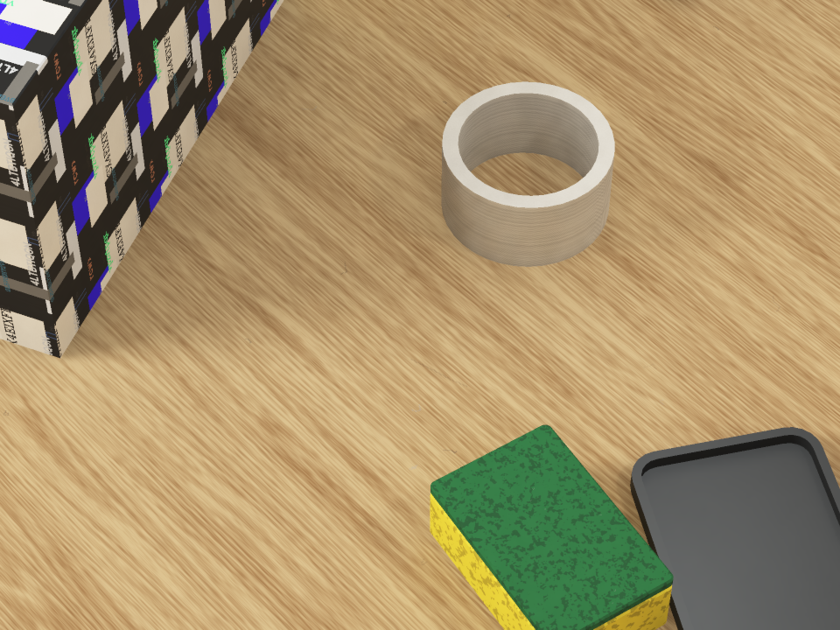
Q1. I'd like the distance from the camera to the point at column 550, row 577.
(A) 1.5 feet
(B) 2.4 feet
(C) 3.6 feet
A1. (C) 3.6 feet

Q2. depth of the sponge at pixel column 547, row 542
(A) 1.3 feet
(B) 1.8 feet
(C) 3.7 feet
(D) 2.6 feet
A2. (C) 3.7 feet

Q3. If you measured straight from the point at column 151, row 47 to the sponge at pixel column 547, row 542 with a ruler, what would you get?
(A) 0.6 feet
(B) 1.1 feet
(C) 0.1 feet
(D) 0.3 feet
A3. (B) 1.1 feet

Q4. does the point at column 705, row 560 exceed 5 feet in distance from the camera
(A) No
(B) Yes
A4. (A) No

